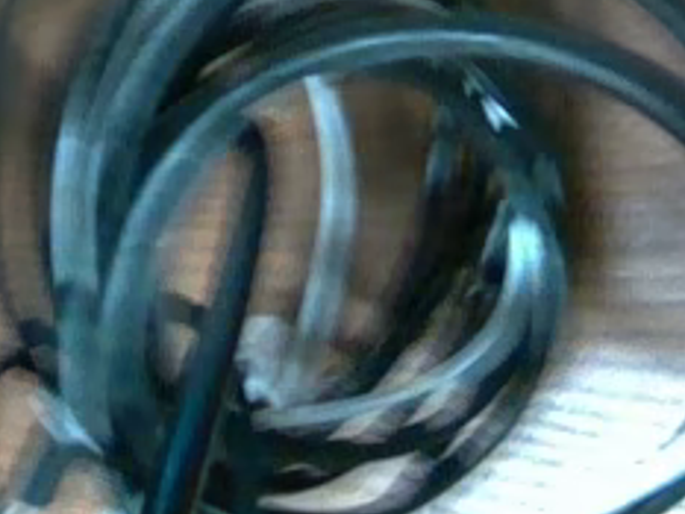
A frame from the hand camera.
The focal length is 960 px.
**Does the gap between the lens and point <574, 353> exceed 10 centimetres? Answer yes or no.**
yes

